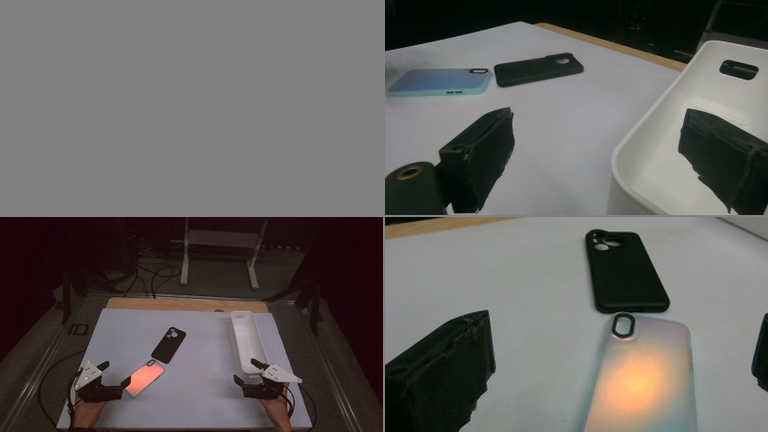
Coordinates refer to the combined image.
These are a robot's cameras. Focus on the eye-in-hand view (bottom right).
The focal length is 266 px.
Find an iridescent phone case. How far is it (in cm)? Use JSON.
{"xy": [645, 390], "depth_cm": 20.1}
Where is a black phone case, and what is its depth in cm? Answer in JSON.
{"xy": [625, 272], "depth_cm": 30.4}
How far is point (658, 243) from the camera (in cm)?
38.5
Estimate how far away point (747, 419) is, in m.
0.192
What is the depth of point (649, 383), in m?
0.205
